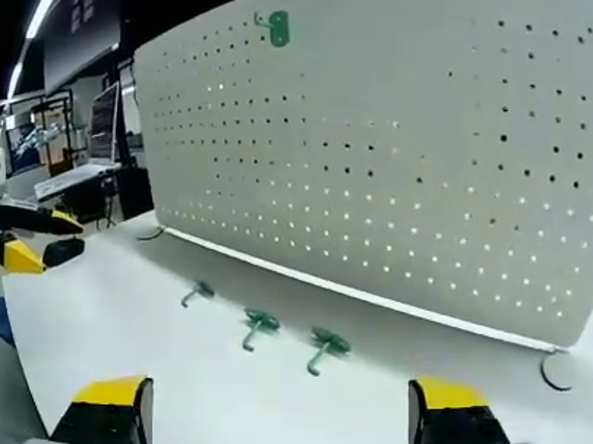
Compute the depth of the point at <415, 192> in camera coordinates.
=> 28.7 cm
Compute the depth of the point at <492, 337> in camera coordinates.
=> 27.4 cm
Compute the depth of the point at <377, 326> in camera coordinates.
=> 31.7 cm
Compute the depth of the point at <182, 198> in camera coordinates.
=> 51.5 cm
Compute the depth of the point at <116, 441> in camera coordinates.
=> 5.6 cm
Compute the depth of the point at <360, 283> in camera coordinates.
=> 36.1 cm
How far would I have to move to get from the point at <360, 283> to the point at <377, 326> in a straight line?
=> 6.0 cm
Quick one: depth of the point at <422, 252>?
=> 30.2 cm
